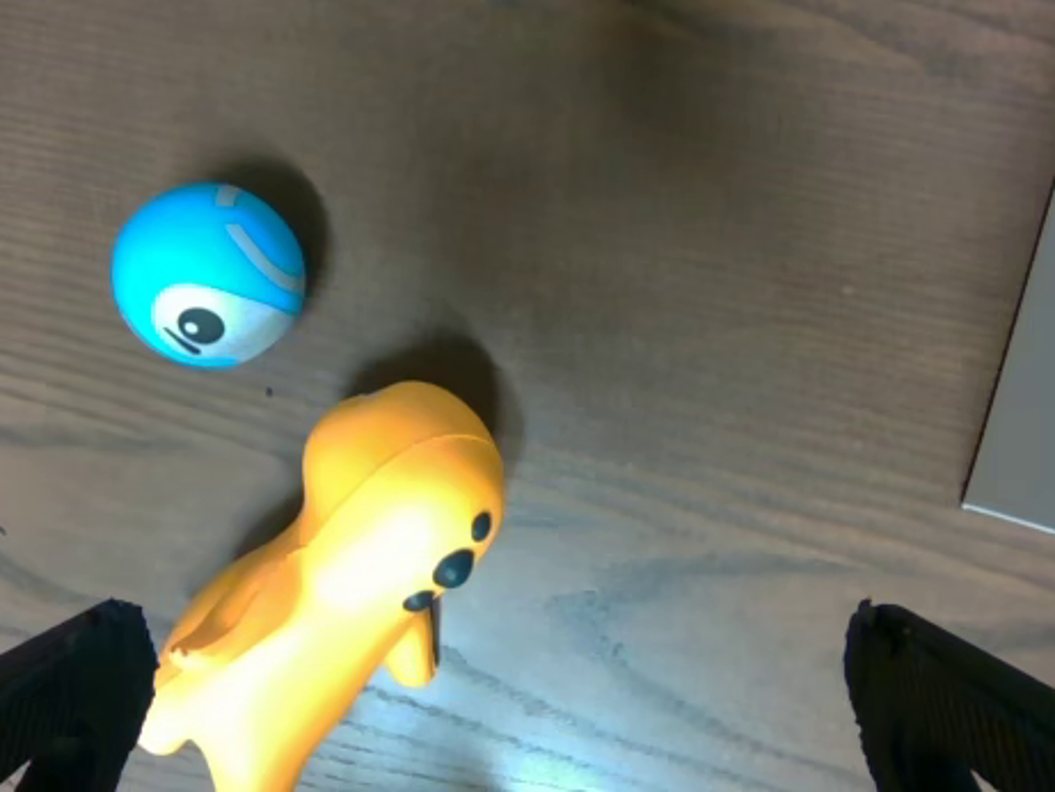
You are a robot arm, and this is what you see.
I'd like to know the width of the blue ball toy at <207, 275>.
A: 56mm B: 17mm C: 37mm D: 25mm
A: 56mm
